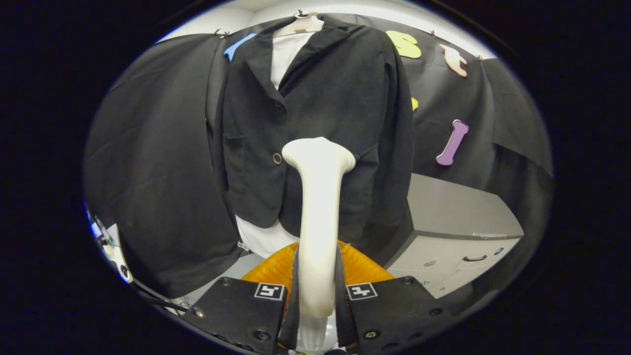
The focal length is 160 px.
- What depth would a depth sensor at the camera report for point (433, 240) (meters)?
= 0.239
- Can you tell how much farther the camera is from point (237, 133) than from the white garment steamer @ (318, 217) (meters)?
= 0.183
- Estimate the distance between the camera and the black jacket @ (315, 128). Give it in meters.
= 0.269
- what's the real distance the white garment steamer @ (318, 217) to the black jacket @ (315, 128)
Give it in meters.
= 0.200
